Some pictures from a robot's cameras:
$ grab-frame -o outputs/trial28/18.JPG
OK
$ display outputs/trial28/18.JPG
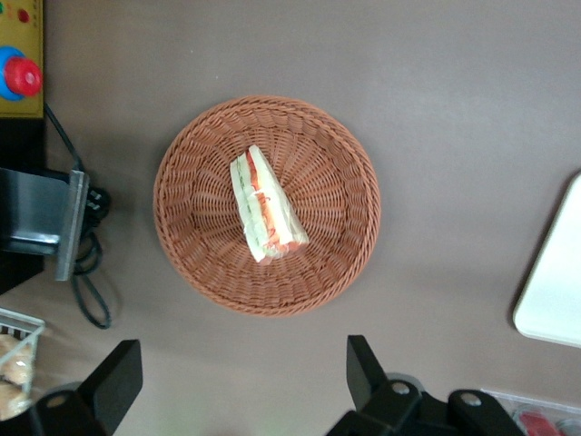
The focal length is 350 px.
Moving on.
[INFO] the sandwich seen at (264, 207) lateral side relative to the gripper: Left.
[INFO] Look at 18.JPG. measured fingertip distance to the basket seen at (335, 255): 34 centimeters.
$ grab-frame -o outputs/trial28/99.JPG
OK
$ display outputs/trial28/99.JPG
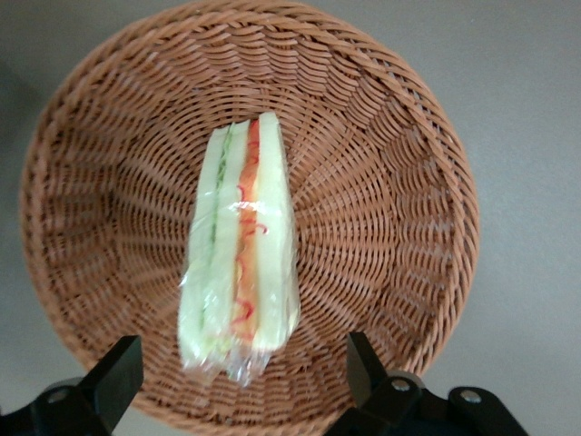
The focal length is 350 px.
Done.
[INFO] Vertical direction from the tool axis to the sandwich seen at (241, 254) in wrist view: Up.
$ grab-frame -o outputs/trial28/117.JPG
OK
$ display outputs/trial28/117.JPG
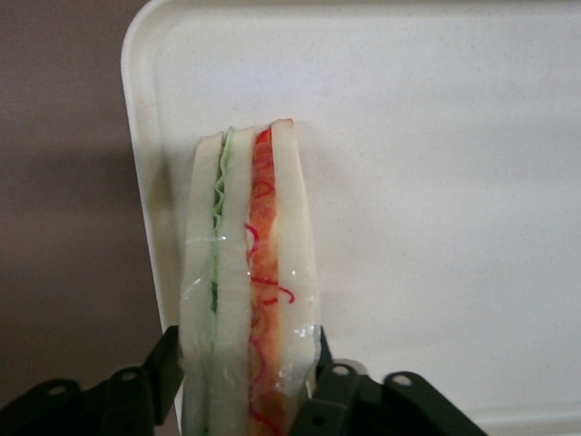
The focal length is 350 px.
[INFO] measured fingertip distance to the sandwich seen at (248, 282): 5 centimeters.
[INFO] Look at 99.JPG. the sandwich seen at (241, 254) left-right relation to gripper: Left.
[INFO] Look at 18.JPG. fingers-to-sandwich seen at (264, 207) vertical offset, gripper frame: Up: 3 centimeters.
